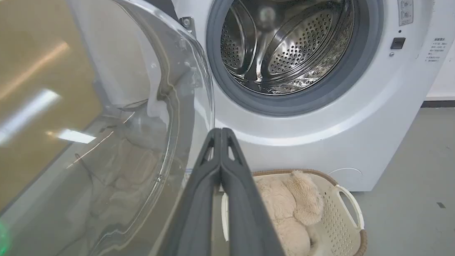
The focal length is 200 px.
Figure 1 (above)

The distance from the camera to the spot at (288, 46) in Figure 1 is 74.1cm.
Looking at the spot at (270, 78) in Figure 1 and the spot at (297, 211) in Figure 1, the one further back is the spot at (270, 78) in Figure 1.
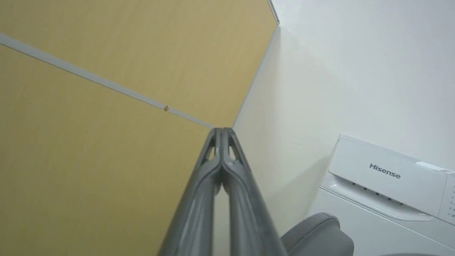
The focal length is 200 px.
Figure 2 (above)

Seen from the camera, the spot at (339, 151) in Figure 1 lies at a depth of 53.7cm.
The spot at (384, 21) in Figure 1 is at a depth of 36.1cm.
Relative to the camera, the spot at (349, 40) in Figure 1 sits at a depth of 42.0cm.
